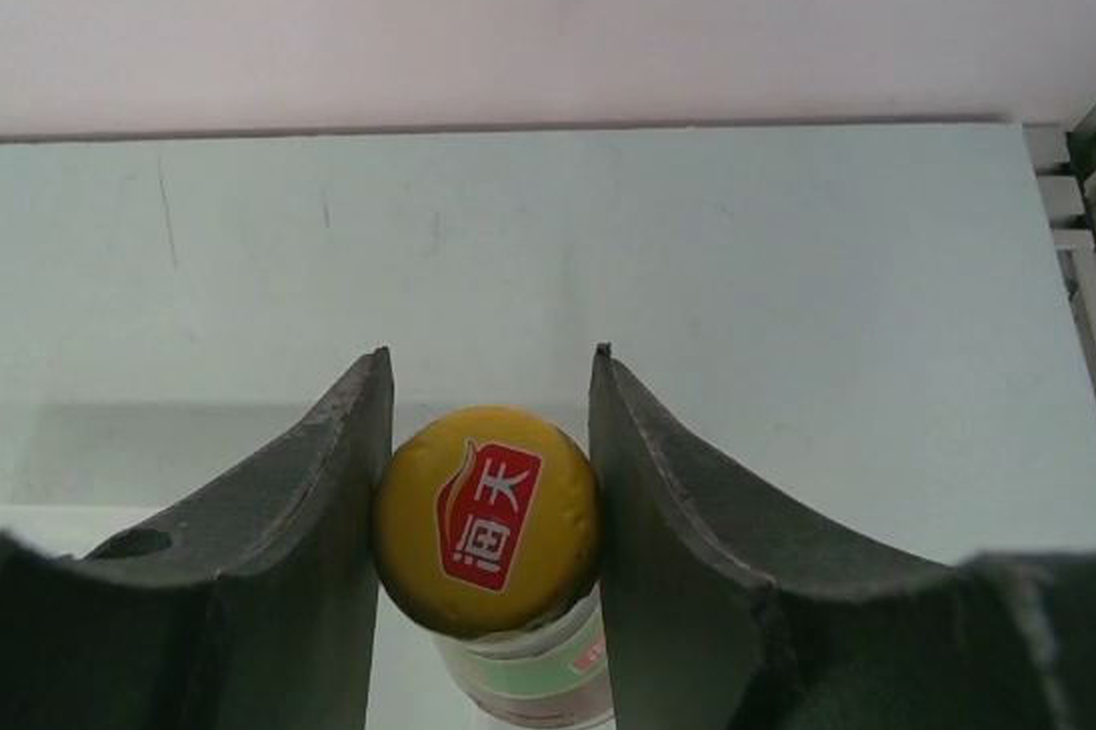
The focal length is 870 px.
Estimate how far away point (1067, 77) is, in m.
0.401
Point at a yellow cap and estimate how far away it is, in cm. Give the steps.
Location: (485, 491)
Opposite edges: (478, 409), (492, 632)
Apparent size = √((492 - 478)² + (632 - 409)²) = 223 px
True size ≈ 3.0 cm
Depth = focal length · true size / apparent size = 870 · 3.0 / 223 = 11.7 cm
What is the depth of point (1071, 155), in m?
0.437
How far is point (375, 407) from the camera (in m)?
0.123
